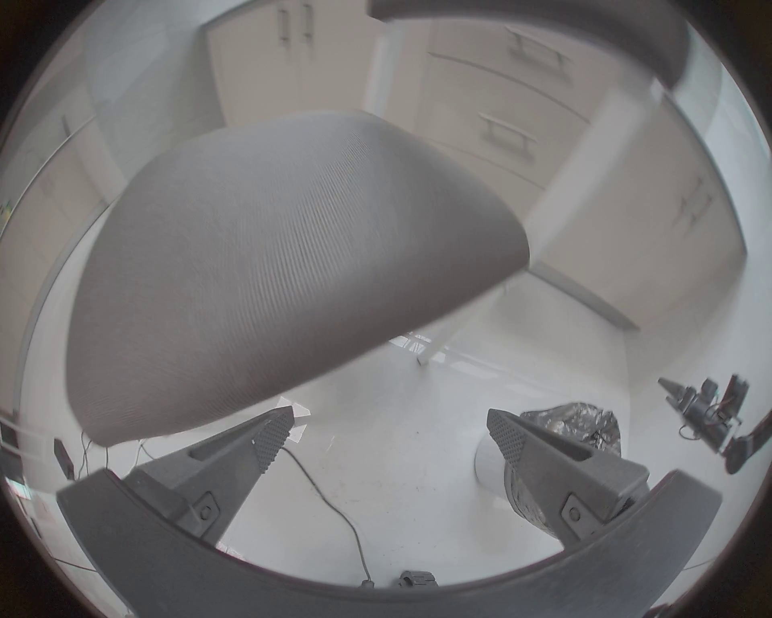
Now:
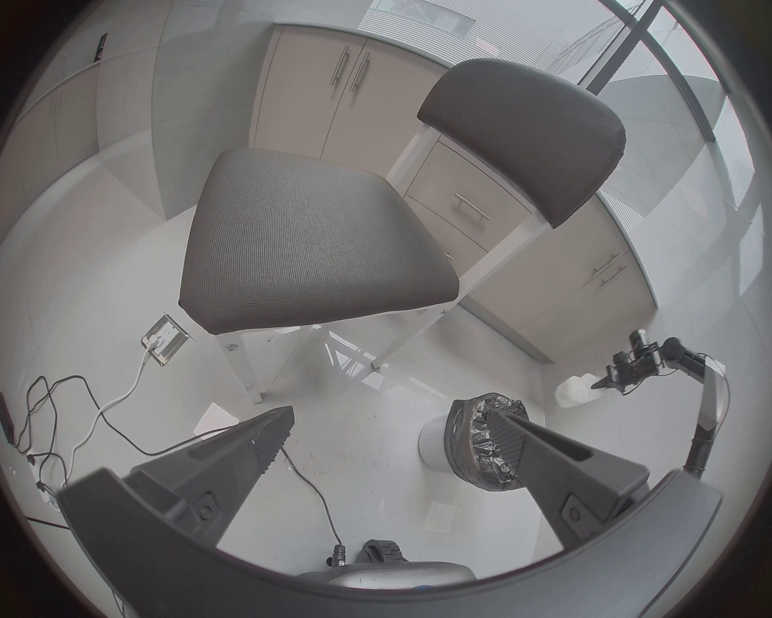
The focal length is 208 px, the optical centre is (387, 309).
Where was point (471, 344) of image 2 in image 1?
[540, 317]
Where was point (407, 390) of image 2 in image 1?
[458, 394]
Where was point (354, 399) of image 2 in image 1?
[389, 414]
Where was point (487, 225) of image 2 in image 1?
[537, 152]
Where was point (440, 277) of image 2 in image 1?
[465, 238]
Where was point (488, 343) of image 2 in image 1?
[561, 313]
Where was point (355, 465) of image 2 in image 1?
[393, 492]
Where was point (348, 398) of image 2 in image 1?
[381, 414]
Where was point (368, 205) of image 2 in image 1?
[305, 144]
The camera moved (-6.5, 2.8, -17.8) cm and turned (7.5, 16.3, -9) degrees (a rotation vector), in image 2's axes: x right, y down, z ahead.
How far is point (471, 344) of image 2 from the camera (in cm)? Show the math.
Match in image 1: (540, 317)
Lens distortion: too large to triangulate
Depth by eye ≈ 94.8 cm
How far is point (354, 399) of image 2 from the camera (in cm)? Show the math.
Match in image 1: (389, 414)
Lens distortion: small
With the camera's turn undone = (389, 414) rotated by (-7.5, -16.3, 9) degrees = (305, 452)
Disparity in y = 452 − 399 = 53 px
Pixels from centre = 452 − 309 = 143 px
Depth = (focal length × move down − pixels from centre × move ahead) / disparity = (208 × 2.8 − 143 × (-17.8)) / 53 = (582.4 − (-2545.4)) / 53 = 3127.8 / 53 = 59.0 cm
